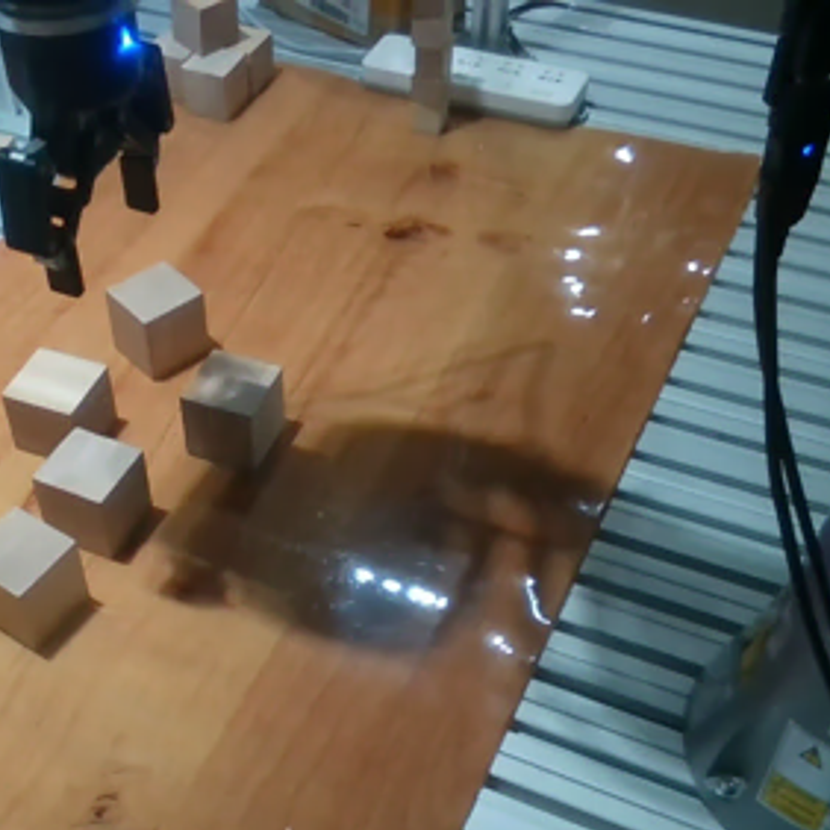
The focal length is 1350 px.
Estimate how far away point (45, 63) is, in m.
0.705
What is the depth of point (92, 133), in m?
0.752
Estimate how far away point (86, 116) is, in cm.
75.0
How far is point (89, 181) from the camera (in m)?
0.762
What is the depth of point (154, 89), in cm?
80.8
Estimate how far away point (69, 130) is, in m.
0.739
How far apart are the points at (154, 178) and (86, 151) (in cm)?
9.1
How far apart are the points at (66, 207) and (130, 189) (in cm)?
10.0
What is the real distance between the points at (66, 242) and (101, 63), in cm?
10.5
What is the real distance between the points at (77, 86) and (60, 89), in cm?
1.0
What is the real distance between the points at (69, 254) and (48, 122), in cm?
8.0
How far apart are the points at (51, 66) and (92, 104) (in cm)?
3.0
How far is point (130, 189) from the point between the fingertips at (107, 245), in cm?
4.5
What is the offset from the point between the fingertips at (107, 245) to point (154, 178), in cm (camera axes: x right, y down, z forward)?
2.9, -4.3, 0.4
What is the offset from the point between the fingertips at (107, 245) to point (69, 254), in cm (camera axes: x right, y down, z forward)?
-1.5, 1.6, -5.3
